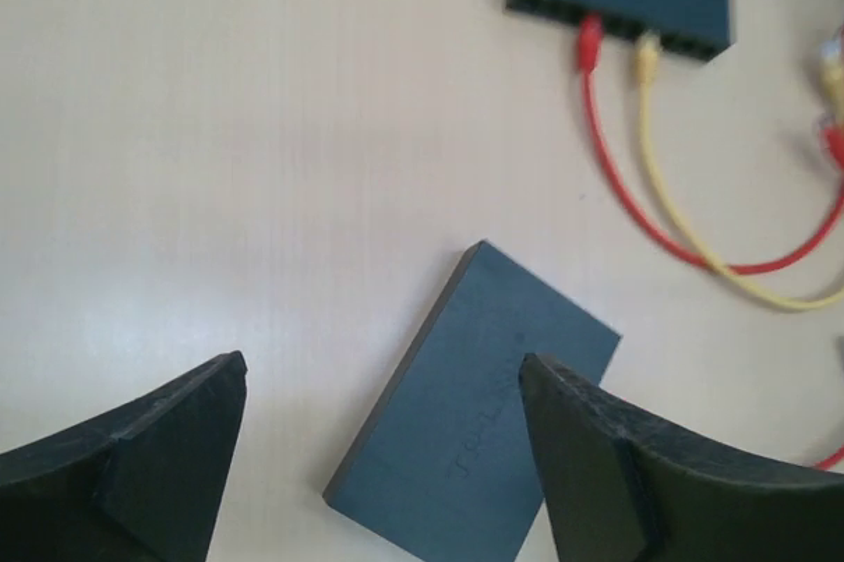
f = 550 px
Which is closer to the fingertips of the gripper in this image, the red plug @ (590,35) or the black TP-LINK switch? the red plug
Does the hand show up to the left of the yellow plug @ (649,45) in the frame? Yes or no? yes
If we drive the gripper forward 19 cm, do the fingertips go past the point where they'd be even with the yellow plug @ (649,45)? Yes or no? no
